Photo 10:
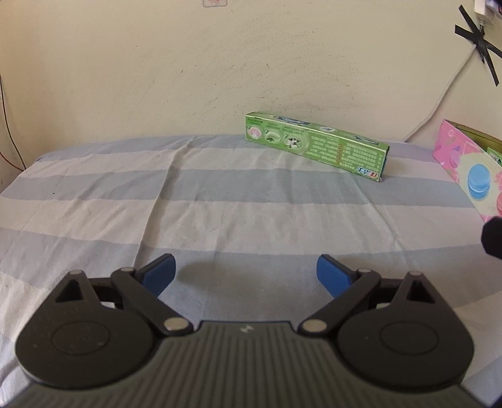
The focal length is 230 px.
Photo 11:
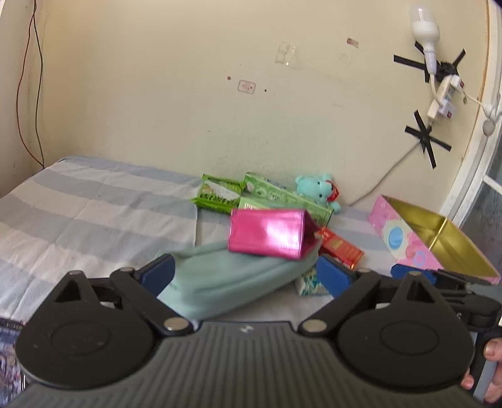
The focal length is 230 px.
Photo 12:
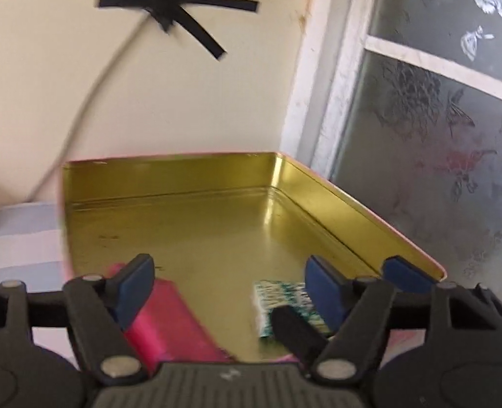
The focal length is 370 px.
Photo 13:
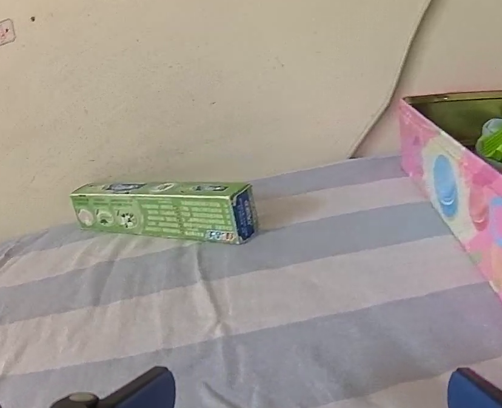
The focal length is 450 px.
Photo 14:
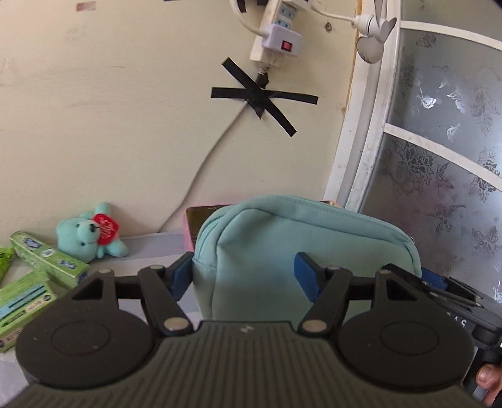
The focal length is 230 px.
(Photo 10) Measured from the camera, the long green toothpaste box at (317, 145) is 27.0 cm away.
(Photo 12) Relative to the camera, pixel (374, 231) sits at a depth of 38.5 cm.
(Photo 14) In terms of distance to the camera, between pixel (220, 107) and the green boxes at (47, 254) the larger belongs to pixel (220, 107).
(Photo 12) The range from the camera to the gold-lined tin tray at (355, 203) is 40.3 cm.
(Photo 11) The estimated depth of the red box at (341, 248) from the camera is 35.0 cm.
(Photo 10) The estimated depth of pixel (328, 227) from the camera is 18.5 cm.
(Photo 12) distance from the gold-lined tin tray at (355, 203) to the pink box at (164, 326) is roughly 26.1 cm
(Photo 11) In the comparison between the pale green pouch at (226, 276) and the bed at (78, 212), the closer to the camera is the pale green pouch.
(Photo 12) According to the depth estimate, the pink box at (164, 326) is 22.7 cm from the camera.
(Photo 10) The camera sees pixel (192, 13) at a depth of 24.1 cm.
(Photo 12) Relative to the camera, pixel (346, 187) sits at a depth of 61.4 cm.
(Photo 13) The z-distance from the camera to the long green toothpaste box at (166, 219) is 36.9 cm.
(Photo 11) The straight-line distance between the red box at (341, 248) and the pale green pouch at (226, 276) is 21.1 cm.
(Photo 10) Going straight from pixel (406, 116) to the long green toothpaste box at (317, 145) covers 21.5 cm.
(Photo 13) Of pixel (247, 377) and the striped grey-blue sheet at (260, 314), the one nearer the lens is pixel (247, 377).
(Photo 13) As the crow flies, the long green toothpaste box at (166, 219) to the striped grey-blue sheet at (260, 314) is 14.3 cm.
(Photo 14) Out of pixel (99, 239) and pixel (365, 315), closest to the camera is pixel (365, 315).
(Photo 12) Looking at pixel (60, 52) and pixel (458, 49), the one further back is pixel (458, 49).
